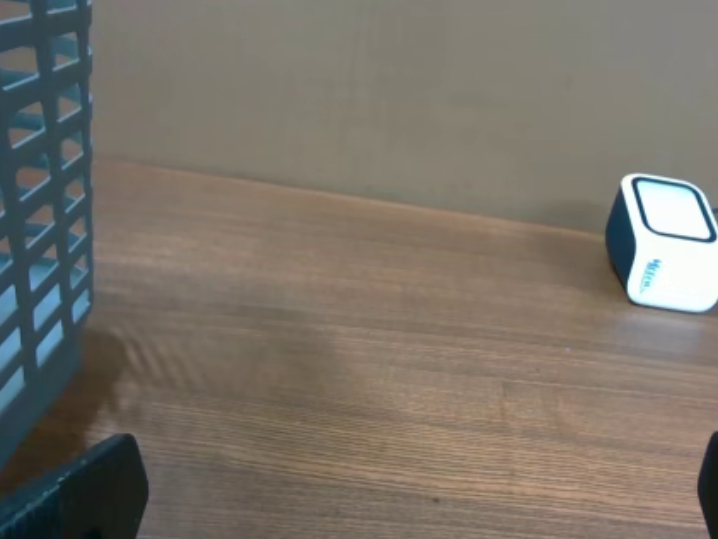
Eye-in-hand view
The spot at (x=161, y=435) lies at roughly 32.0 centimetres from the camera.
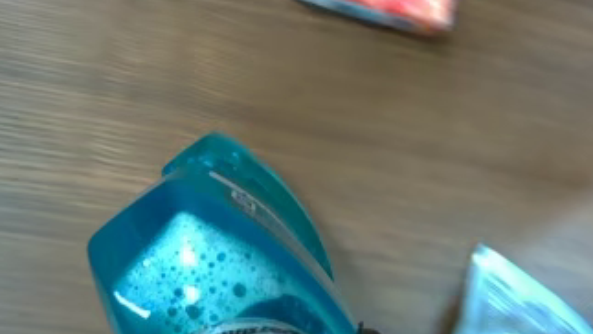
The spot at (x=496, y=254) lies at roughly 31.6 centimetres from the camera.
